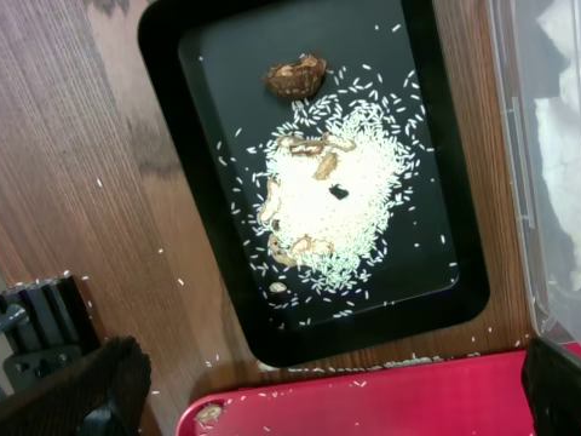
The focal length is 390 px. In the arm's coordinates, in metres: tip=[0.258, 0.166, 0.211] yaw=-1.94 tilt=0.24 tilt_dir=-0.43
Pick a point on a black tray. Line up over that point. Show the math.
Black tray: at (212, 44)
Spot straight below the gripper: (330, 202)
Offset right in the picture ≈ -0.087 m
Offset up in the picture ≈ 0.116 m
Picture right, in the arm's axes = (cos(yaw), sin(yaw)) = (cos(-1.94), sin(-1.94)) = (-0.361, -0.933)
Picture up, in the arm's axes = (-sin(yaw), cos(yaw)) = (0.933, -0.361)
Move = offset right · picture right + offset up · picture up = -0.087 · (-0.361, -0.933) + 0.116 · (0.933, -0.361) = (0.140, 0.039) m
Goal = tip + move = (0.258, 0.166) + (0.140, 0.039) = (0.398, 0.205) m
Length of the move = √(0.140² + 0.039²) = 0.145 m
Lined up before the move (within 0.02 m)? 0.145 ≥ 0.02, so no
